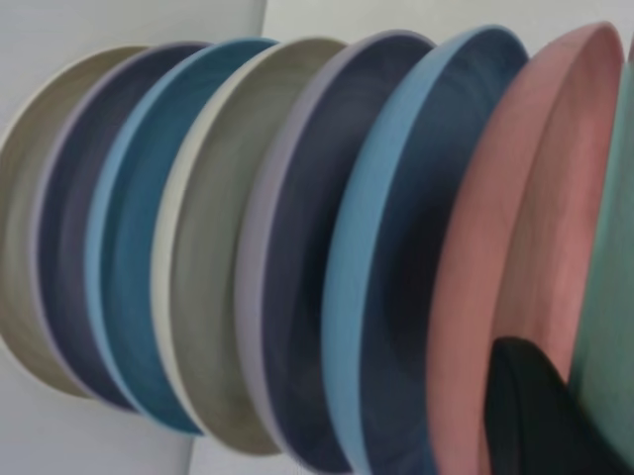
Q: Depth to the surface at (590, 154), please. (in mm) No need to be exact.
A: approx. 302 mm
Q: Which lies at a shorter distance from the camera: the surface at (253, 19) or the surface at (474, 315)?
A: the surface at (474, 315)
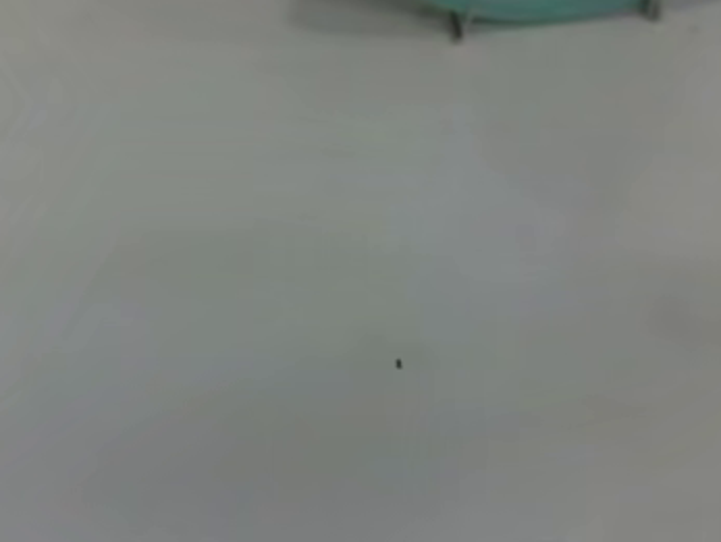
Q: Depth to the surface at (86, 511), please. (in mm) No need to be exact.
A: approx. 440 mm
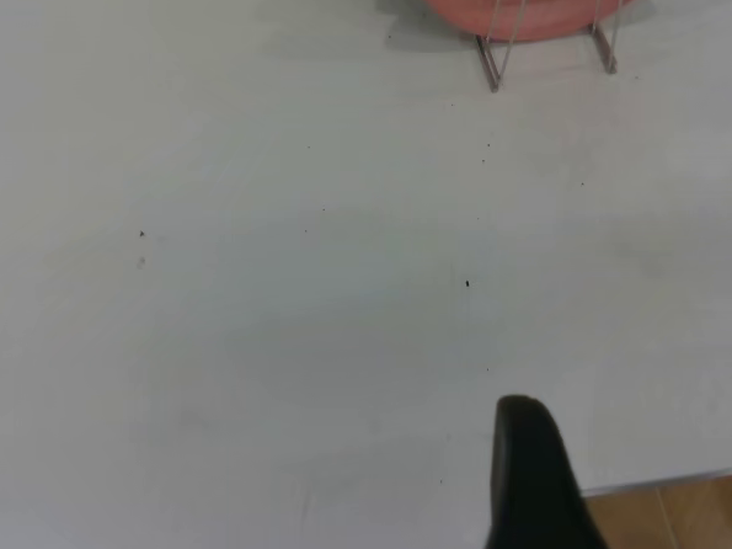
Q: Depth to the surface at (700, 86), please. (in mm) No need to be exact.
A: approx. 528 mm
